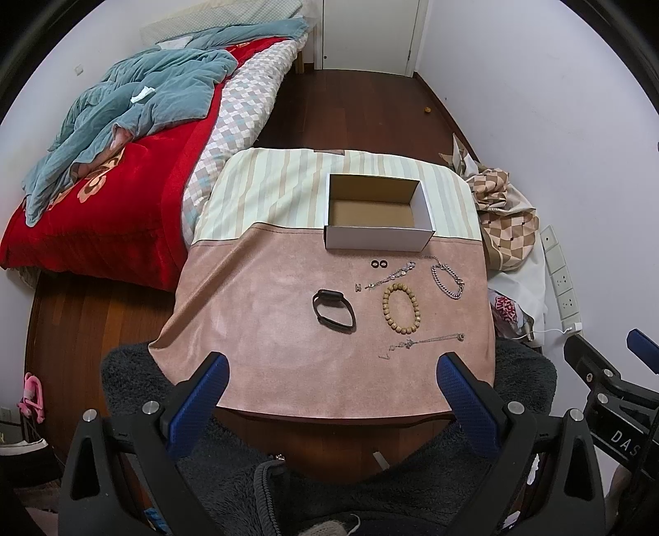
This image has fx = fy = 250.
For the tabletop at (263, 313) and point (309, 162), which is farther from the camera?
Point (309, 162)
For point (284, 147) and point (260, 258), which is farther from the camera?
Point (284, 147)
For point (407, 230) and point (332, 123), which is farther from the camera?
Point (332, 123)
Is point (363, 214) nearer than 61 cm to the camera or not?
Yep
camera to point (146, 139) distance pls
53.3 cm
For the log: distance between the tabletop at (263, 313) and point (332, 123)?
137.3 cm
